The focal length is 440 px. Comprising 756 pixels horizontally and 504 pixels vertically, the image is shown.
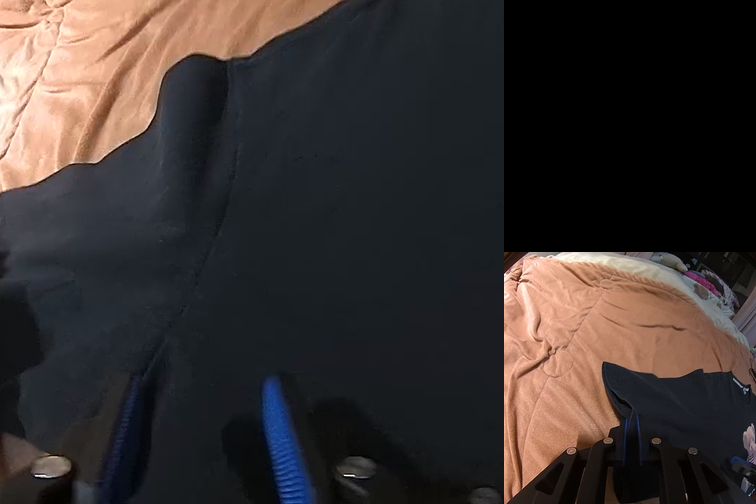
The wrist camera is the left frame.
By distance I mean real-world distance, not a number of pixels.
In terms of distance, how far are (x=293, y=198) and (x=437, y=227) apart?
62 millimetres

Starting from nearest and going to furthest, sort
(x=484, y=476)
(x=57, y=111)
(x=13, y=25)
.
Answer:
(x=484, y=476) < (x=57, y=111) < (x=13, y=25)

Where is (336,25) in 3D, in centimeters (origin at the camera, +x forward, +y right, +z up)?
(22.4, 4.8, 12.3)

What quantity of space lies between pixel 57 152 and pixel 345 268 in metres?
0.263

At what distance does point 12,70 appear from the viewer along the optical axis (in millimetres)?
480

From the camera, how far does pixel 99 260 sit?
0.739 ft

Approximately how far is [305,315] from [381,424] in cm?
4.9

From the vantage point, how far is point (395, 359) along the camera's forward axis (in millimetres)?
138

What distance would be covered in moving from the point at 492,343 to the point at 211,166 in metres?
0.152

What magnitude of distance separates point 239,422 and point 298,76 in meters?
0.166

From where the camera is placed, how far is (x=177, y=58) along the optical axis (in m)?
0.295

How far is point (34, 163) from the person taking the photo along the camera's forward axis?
13.42 inches

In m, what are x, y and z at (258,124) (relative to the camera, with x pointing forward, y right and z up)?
(0.218, 0.004, 0.063)

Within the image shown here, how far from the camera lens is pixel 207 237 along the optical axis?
0.668 feet

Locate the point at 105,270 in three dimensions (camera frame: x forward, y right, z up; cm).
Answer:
(22.2, -7.4, -0.9)

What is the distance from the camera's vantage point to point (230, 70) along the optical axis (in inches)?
9.93

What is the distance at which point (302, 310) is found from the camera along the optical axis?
16.4 cm

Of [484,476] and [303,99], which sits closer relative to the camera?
[484,476]

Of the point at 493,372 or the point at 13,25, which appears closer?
the point at 493,372

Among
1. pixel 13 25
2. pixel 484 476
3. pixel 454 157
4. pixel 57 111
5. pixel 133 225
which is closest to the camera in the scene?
pixel 484 476

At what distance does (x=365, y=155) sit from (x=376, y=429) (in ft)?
0.342

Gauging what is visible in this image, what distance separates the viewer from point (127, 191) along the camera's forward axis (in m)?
0.242

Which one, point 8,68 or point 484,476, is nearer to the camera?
point 484,476
